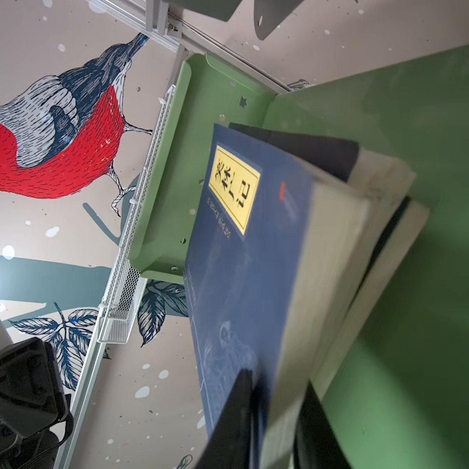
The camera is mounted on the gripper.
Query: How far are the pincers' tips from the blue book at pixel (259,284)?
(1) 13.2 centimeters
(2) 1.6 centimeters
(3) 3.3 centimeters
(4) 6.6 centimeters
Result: 3
